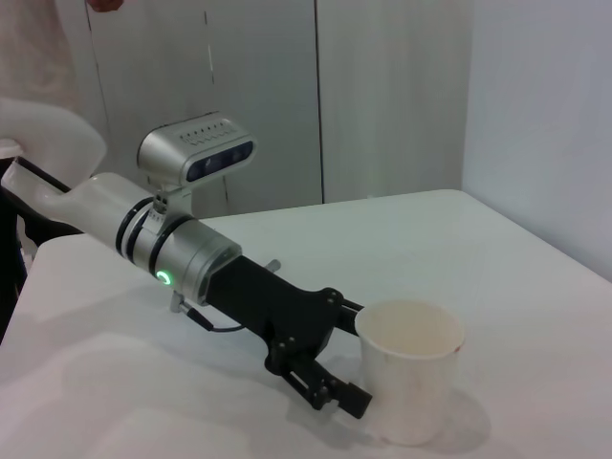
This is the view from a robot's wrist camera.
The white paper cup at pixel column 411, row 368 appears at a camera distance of 42cm.
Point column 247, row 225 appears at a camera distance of 88cm.
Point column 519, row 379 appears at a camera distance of 52cm.
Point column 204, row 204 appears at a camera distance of 194cm.
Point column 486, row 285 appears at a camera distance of 68cm.
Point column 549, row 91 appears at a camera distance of 76cm.
